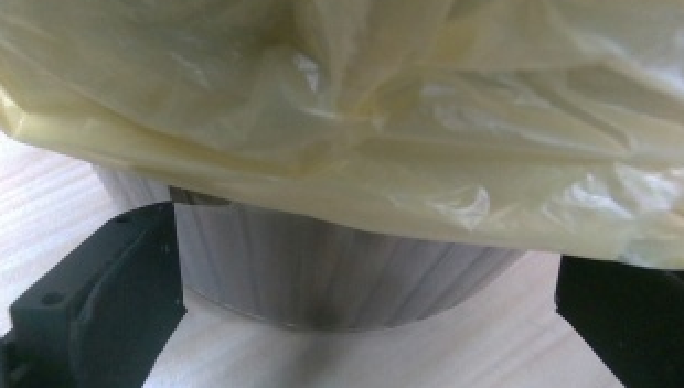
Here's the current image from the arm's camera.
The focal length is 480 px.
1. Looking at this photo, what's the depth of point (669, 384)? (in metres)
That's 0.073 m.
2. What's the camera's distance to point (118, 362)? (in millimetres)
Point (118, 362) sits about 72 mm away.
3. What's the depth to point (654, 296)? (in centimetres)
The camera is 7.5 cm from point (654, 296).
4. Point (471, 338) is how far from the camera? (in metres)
About 0.159 m from the camera.
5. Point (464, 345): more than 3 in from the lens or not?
Yes.
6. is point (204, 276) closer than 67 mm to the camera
No.
